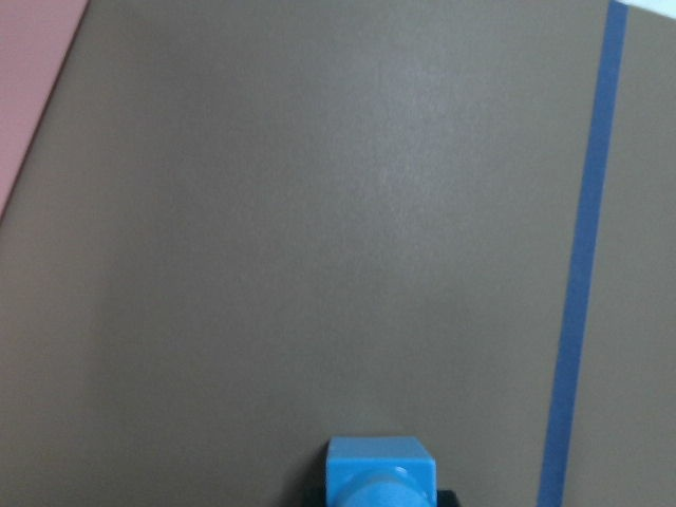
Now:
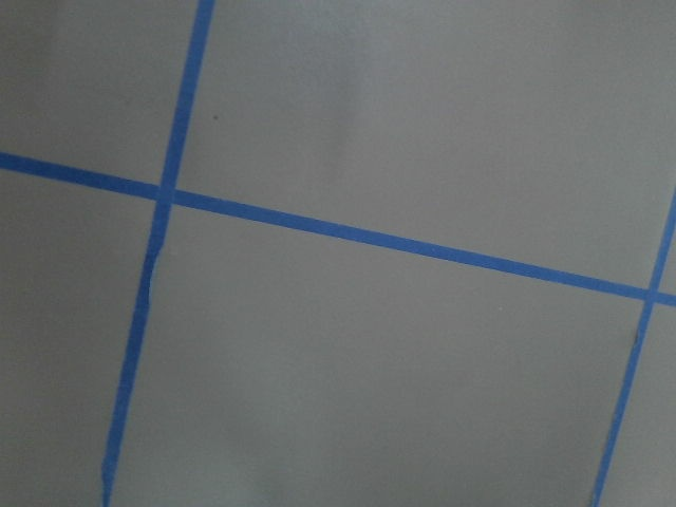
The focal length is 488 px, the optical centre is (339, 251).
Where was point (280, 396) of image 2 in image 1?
out of view
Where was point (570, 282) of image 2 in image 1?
out of view
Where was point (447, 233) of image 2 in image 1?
out of view
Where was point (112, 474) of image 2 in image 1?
out of view
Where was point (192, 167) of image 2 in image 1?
out of view
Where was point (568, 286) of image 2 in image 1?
out of view
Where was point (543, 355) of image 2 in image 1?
out of view
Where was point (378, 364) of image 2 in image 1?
out of view
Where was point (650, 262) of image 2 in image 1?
out of view
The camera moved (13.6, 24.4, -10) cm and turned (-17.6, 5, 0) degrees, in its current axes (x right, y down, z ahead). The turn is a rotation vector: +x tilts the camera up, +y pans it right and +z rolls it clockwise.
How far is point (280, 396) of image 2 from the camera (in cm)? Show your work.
Same point in image 1: out of view, so can't triangulate
Estimated depth ≈ 35.5 cm
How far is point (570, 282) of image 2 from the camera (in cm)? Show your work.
Same point in image 1: out of view, so can't triangulate
Estimated depth ≈ 40.0 cm
